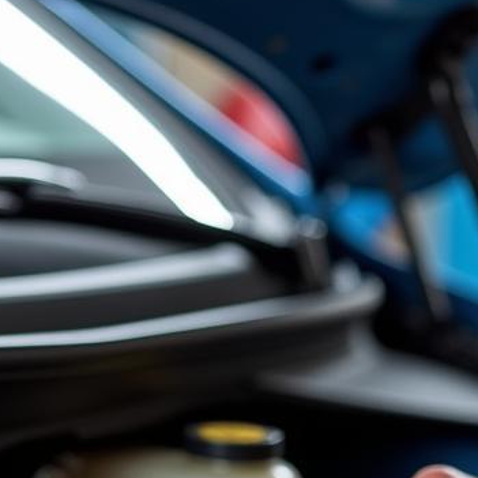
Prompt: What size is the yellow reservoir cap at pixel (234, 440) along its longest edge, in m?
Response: roughly 0.06 meters

